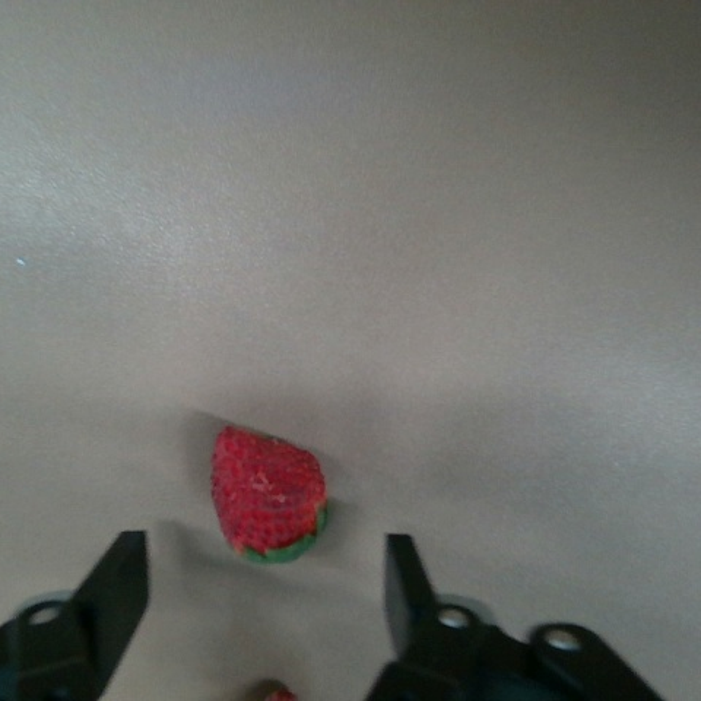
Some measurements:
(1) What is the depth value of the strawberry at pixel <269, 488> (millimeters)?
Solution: 148 mm
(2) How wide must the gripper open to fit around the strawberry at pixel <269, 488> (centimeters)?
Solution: 3.1 cm
